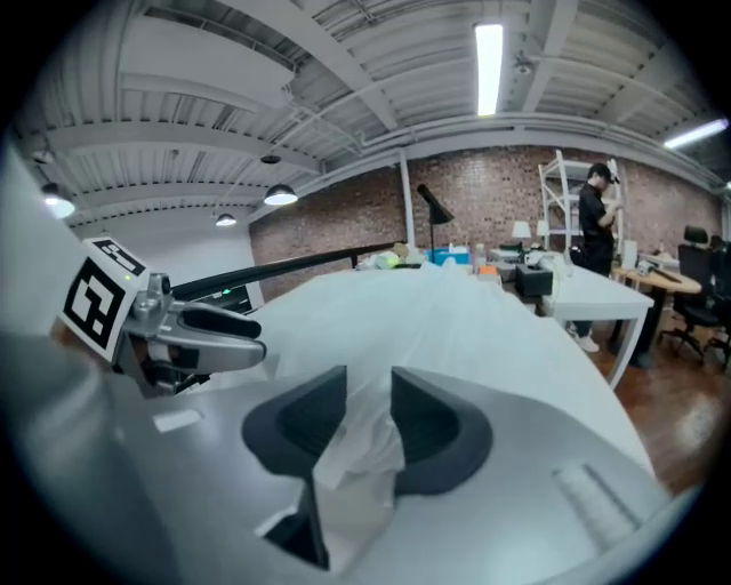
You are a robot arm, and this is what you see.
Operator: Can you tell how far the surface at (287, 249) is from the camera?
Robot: 4.51 m.
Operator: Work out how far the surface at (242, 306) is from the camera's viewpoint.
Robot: 5.32 m.
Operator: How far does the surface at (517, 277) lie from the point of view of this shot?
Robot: 0.62 m.
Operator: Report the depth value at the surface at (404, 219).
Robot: 2.83 m.
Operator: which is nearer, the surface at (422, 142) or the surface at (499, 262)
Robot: The surface at (499, 262).
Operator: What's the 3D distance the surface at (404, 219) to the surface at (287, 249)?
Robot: 3.34 m.
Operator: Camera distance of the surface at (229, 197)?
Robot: 3.21 m.
